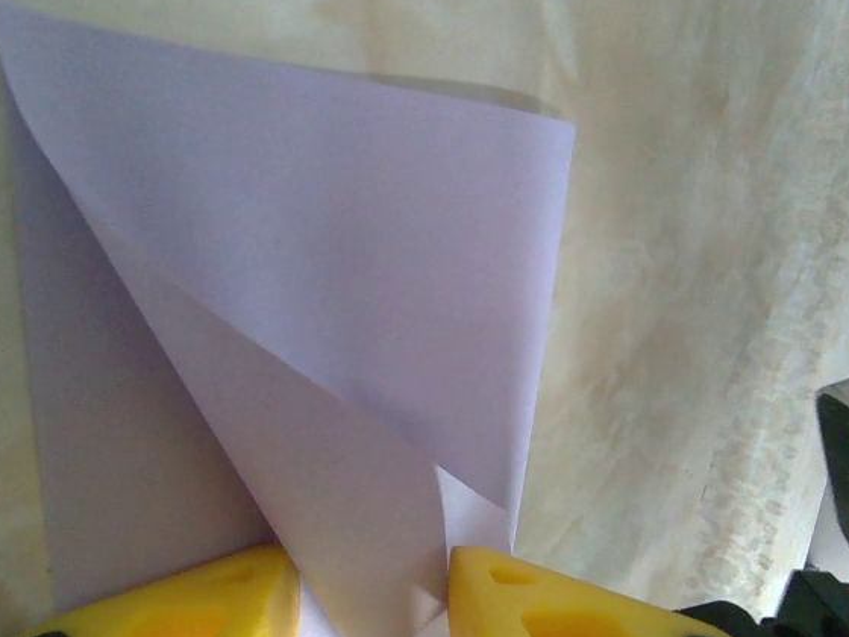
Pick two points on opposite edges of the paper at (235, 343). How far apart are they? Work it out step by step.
Real size ≈ 6.8 cm
Edges: (189, 563), (295, 67)
Size in pixels = √((295 - 189)² + (563 - 67)²) = 507 px
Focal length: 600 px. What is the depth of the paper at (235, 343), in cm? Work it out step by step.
Distance = focal length · real size / size in pixels = 600 · 6.8 / 507 = 8.0 cm
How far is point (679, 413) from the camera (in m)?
0.20
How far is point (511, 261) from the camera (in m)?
0.11
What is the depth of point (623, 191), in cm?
14.2
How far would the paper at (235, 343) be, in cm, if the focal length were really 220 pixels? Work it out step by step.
Distance = focal length · real size / size in pixels = 220 · 6.8 / 507 = 3.0 cm
